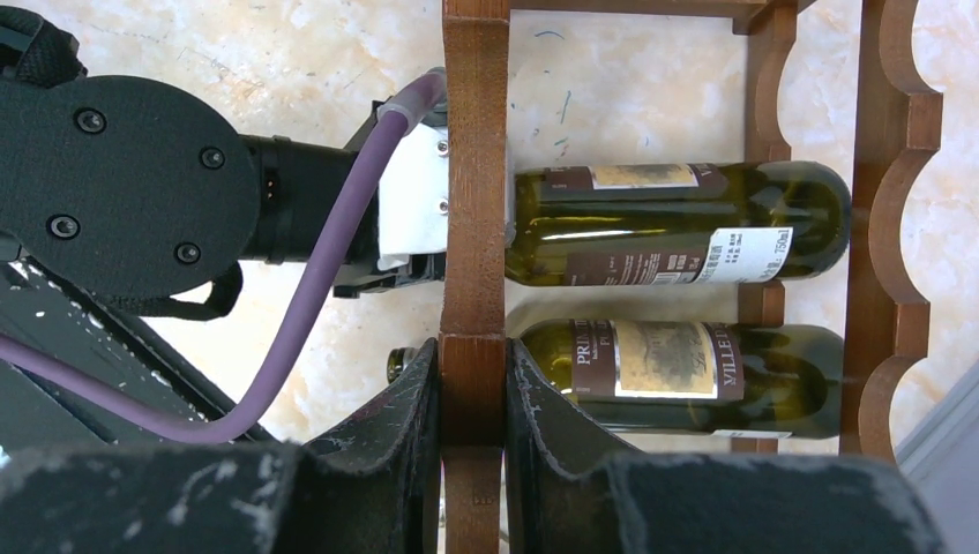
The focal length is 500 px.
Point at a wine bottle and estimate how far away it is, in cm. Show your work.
Pixel: (692, 222)
Endpoints: (676, 165), (679, 283)
Size in pixels = √((679 - 676)² + (283 - 165)²) = 118 px
Physical size ≈ 7.0 cm
Depth = focal length · physical size / size in pixels = 500 · 7.0 / 118 = 29.7 cm
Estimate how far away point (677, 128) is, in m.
0.37
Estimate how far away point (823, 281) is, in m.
0.38
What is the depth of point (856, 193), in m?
0.25
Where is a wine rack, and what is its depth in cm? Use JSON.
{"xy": [898, 106], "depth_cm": 23.2}
